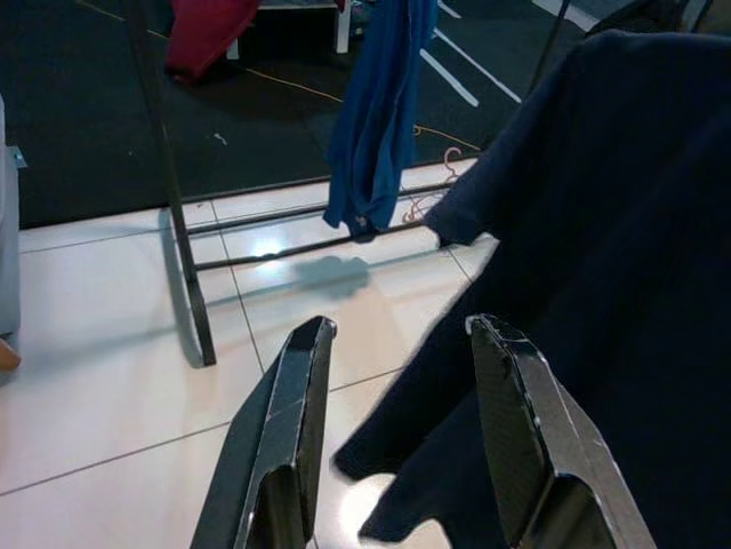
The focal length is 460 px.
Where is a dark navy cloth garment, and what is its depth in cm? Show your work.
Location: (371, 145)
Opposite edges: (342, 107), (414, 121)
Size in pixels = √((414 − 342)² + (121 − 107)²) = 73 px
Real size ≈ 13.4 cm
Distance = focal length × real size ÷ size in pixels = 460 × 13.4 ÷ 73 = 84.4 cm
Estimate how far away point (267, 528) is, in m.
0.065
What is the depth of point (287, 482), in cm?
6.7
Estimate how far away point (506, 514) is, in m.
0.079
